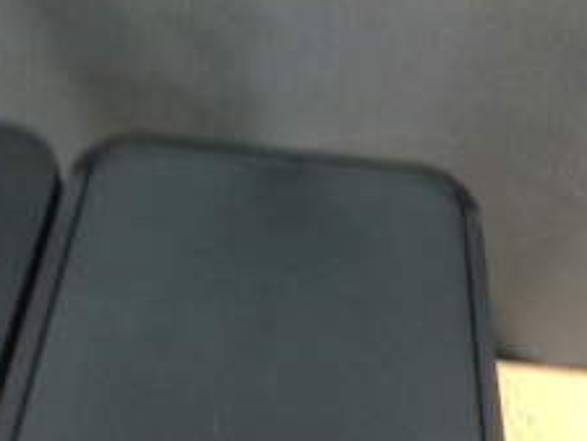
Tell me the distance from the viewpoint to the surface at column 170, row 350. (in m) 0.199 meters
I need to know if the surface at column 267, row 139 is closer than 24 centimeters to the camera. no
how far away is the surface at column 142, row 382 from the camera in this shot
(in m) 0.194 meters
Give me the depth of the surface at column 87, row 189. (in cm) 22.5 centimeters
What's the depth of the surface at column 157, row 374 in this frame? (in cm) 19.6 centimeters
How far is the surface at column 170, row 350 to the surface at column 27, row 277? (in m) 0.043 meters
